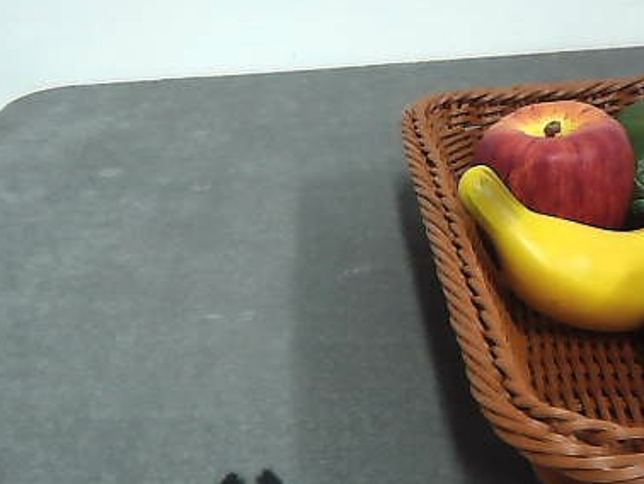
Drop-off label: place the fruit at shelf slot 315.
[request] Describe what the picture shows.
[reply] A brown woven basket holding a banana, a red apple and something green sits at the right of the view, with empty space to its left.
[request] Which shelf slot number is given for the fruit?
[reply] Slot 315
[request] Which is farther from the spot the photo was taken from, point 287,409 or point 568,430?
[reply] Point 287,409.
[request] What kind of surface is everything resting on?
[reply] It is a plain grey tabletop with a rounded corner.
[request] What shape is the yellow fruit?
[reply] Long and curved
